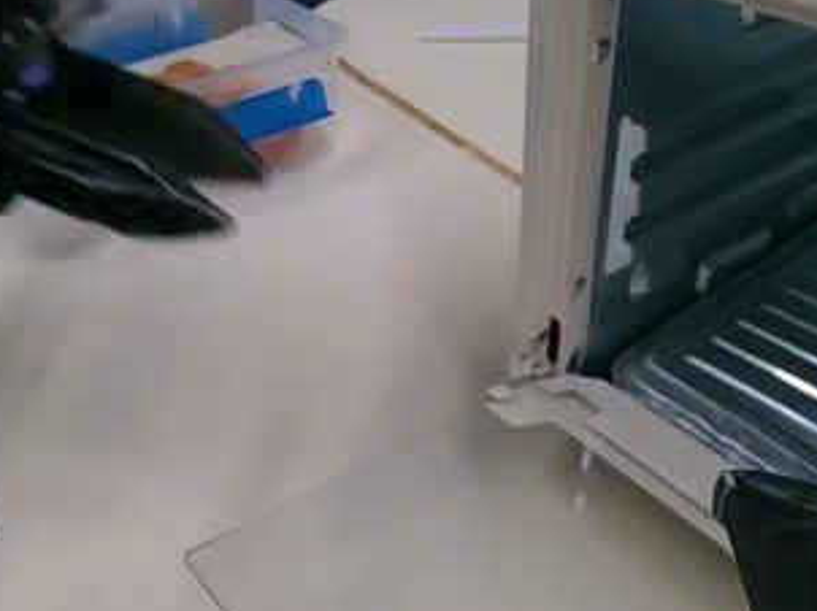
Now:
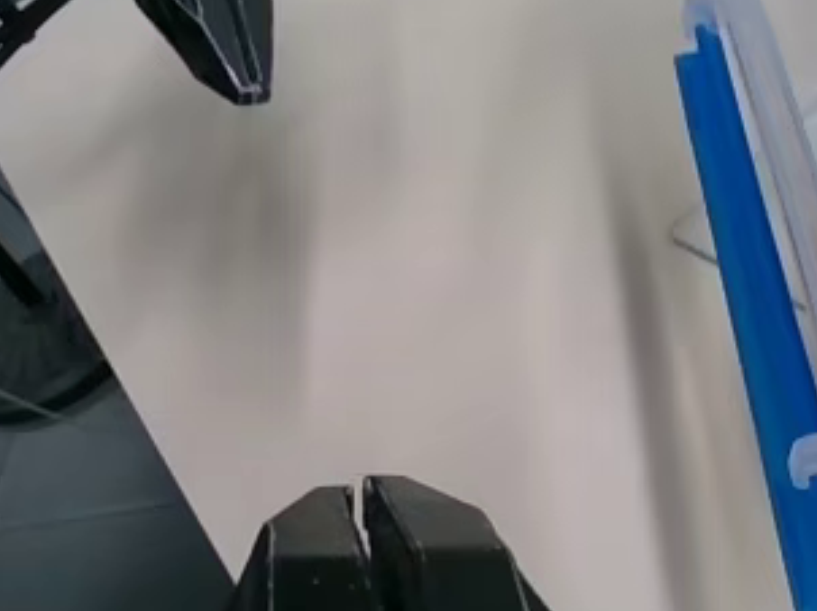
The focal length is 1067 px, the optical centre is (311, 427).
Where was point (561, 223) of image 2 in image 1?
[148, 515]
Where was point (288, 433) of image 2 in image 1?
out of view
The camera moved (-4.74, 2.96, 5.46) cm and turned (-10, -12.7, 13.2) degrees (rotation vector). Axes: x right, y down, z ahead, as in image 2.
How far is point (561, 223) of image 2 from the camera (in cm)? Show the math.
Same point in image 1: (148, 515)
Lens distortion: small
With the camera's turn undone = (148, 515) rotated by (10, 12.7, -13.2) degrees = (387, 337)
Disparity in x = 387 − 561 = -174 px
Pixels from centre = 387 − 311 = 76 px
Depth = (focal length × move right − pixels from centre × move ahead) / disparity = (1067 × (-4.74) − 76 × 5.46) / (-174) = (-5057.58 − 414.96) / (-174) = -5472.54 / (-174) = 31.5 cm
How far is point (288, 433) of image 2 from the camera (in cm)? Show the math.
Same point in image 1: out of view, so can't triangulate
Estimated depth ≈ 31.7 cm
